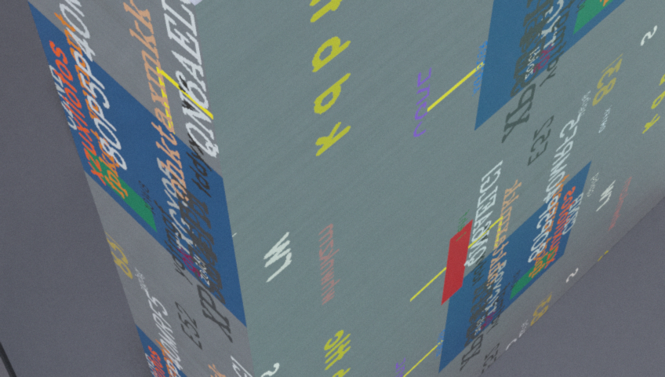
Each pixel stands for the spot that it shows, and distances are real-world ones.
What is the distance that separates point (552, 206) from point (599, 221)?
0.06 m

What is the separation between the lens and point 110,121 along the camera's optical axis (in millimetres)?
246

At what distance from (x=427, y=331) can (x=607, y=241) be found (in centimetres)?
12.6

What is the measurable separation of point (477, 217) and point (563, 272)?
12.4 cm

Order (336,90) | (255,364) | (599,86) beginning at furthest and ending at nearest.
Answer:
1. (599,86)
2. (255,364)
3. (336,90)

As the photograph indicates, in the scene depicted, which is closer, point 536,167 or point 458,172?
point 458,172

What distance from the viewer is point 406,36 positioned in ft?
0.77

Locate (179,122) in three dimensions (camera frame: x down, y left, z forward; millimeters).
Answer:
(-11, 26, 215)

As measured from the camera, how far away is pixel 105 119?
24.8cm

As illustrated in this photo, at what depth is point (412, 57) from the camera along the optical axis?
0.24 metres

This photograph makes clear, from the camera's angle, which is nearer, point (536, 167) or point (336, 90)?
point (336, 90)

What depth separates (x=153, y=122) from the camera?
0.742ft

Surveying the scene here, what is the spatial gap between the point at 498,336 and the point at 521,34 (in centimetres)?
18.5

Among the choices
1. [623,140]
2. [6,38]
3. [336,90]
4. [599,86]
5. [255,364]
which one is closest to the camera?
[336,90]

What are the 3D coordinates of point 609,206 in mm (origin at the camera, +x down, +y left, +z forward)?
(6, -95, 438)

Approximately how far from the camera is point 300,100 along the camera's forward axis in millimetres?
219

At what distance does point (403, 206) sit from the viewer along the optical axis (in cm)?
28.9

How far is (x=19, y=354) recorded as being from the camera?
46.4 centimetres

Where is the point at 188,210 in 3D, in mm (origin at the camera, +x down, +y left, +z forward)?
(4, 27, 244)

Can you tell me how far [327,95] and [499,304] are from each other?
20.1cm

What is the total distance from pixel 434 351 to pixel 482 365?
65 mm

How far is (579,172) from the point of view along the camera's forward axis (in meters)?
0.38
